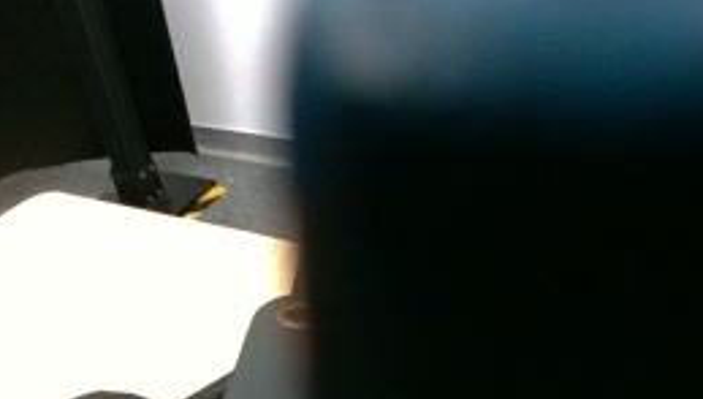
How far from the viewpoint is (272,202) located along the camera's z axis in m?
1.652

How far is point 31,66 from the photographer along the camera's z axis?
151.7 cm

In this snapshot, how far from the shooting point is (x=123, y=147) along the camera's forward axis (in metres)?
1.600

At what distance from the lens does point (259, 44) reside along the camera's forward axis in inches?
65.87

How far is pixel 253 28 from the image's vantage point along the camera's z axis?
1.649 metres

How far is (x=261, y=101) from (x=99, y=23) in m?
0.502

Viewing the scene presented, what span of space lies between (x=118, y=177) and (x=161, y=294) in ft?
4.254

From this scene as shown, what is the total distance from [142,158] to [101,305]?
1.261m

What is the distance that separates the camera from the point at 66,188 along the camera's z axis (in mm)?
1723

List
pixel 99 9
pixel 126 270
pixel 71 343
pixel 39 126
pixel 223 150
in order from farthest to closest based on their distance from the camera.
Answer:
pixel 223 150, pixel 39 126, pixel 99 9, pixel 126 270, pixel 71 343

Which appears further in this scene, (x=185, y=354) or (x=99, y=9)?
(x=99, y=9)

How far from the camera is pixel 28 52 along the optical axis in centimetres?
149.6

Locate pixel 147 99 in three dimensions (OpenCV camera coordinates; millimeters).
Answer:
(-544, -271, 1594)

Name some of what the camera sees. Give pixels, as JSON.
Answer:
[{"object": "blurred dark blue mass", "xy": [628, 213]}]

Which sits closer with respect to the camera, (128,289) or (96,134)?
(128,289)

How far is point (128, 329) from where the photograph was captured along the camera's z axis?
1.426 ft

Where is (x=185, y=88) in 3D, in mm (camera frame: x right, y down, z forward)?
(-522, -353, 1875)
